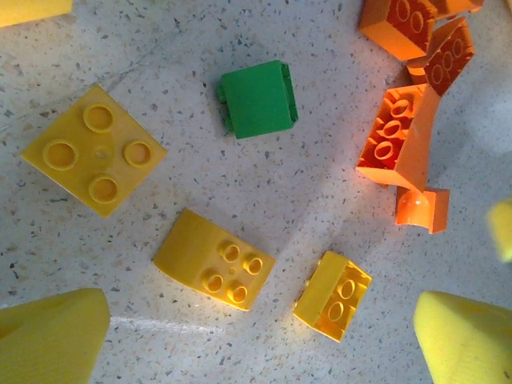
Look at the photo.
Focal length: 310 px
From the camera's spot, on which side of the flat yellow square should I tell someone to look for the green brick at (258, 99), left or right?
Right.
Picture this frame reflected across its vertical center line. On which side of the green brick at (258, 99), right or left, does the flat yellow square land?
Right.
